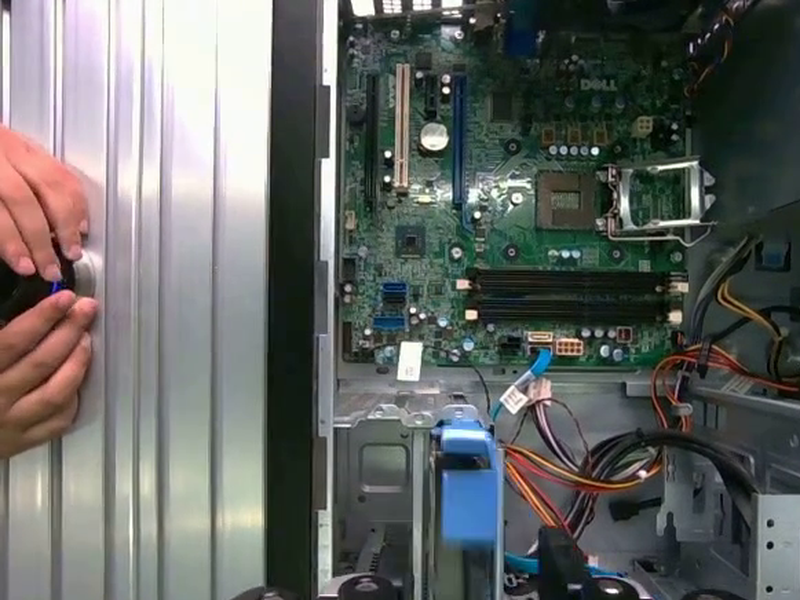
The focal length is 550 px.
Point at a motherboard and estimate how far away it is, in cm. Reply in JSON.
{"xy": [478, 253], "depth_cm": 38.5}
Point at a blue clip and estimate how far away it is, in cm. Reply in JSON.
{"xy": [470, 489], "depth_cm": 19.8}
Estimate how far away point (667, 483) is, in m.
0.346
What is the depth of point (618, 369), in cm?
39.6
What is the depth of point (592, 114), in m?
0.386
